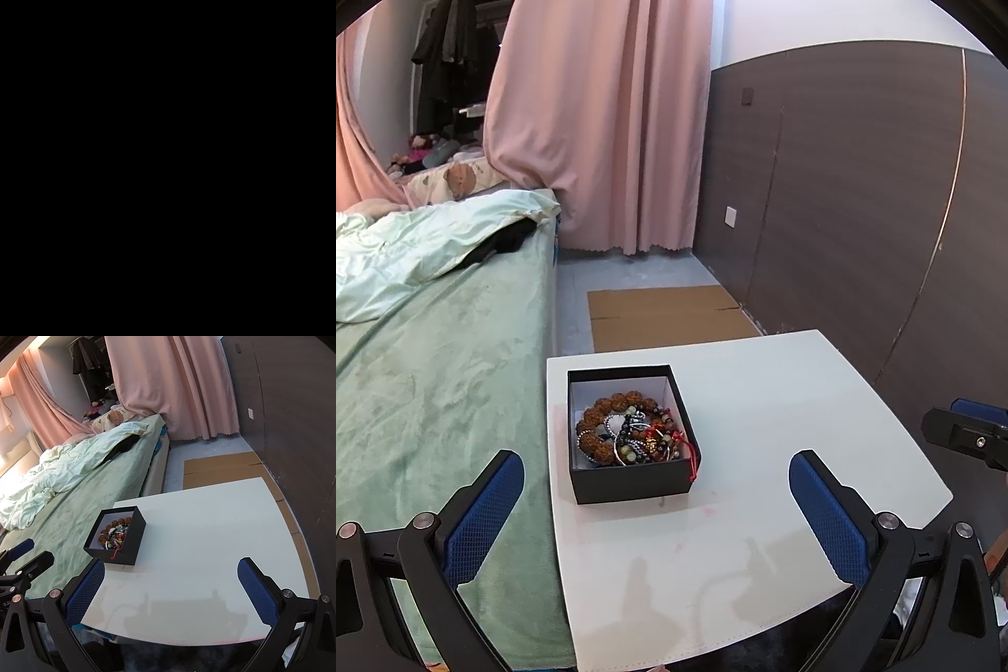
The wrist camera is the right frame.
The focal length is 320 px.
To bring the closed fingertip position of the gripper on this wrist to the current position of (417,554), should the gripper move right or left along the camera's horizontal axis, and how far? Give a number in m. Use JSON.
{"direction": "left", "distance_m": 0.050}

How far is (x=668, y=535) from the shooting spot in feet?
0.742

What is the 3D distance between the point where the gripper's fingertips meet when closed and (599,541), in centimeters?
15.5

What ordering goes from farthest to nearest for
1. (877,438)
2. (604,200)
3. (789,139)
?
(604,200) → (789,139) → (877,438)

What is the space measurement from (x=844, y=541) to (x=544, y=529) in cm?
24.5

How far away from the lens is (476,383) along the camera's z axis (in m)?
0.337

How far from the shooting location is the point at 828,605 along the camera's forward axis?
0.552 ft

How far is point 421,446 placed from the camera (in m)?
0.247

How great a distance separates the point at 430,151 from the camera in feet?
4.698

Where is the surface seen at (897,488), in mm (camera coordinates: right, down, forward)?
(259, 164, 263)

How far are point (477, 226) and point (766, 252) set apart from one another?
3.320 ft

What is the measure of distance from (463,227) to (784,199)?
1.030 m

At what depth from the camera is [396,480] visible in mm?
208

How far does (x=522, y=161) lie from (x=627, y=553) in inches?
60.99

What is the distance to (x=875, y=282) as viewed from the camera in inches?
28.04

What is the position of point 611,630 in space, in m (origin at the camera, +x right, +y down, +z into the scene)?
(-0.040, 0.209, 0.151)

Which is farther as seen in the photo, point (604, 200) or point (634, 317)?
point (604, 200)

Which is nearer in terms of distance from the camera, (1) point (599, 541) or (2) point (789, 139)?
(1) point (599, 541)

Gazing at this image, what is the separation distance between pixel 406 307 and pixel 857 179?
112.7 cm

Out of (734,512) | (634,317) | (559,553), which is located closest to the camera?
(559,553)

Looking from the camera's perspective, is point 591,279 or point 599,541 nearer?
point 599,541

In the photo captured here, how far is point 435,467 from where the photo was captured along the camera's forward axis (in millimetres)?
234

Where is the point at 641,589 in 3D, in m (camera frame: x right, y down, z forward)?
(-0.020, 0.190, 0.183)

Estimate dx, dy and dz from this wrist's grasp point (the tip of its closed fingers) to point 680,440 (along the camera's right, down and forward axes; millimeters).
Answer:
(15, 47, 138)

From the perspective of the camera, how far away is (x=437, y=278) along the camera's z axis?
0.553 meters

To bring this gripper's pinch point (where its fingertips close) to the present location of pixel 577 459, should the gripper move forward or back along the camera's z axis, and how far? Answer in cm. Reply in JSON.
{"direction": "forward", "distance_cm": 12.2}

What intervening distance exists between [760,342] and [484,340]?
1.344 ft
